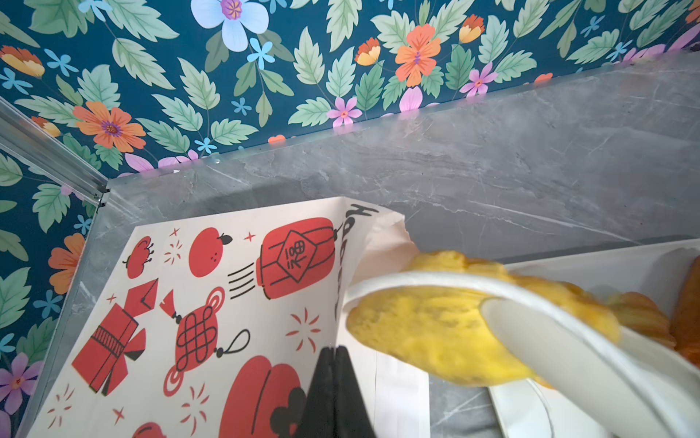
<question>Check if pixel column 583, row 91 is closer to camera than pixel column 277, row 24. (yes/no)</question>
<answer>No.</answer>
<question>Which is closer: pixel column 448, row 183, pixel column 109, row 161?</question>
<answer>Pixel column 448, row 183.</answer>
<question>What depth does the camera see pixel column 95, row 82 at?</question>
<answer>33 cm.</answer>
<question>Check: pixel column 621, row 140 nearer than 62 cm to camera? (yes/no)</question>
<answer>Yes.</answer>
<question>Range to pixel column 414, row 69?</question>
<answer>40 cm.</answer>
